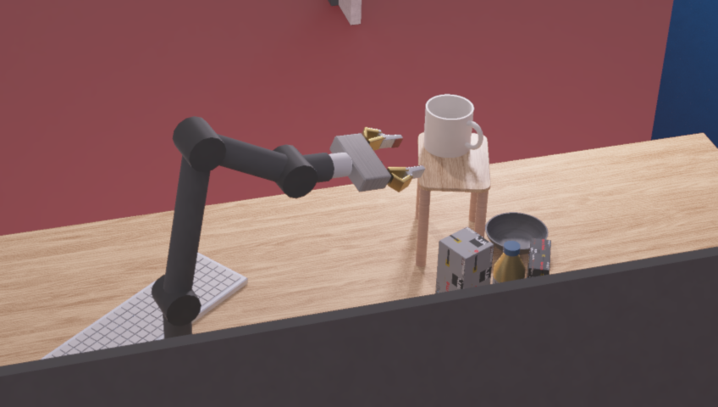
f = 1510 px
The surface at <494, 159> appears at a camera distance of 16 ft.
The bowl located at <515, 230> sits 10 ft from the camera.
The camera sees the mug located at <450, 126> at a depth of 9 ft.
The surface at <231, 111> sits 17 ft from the camera.
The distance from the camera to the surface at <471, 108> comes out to 9 ft.
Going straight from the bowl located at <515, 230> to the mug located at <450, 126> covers 1 ft.
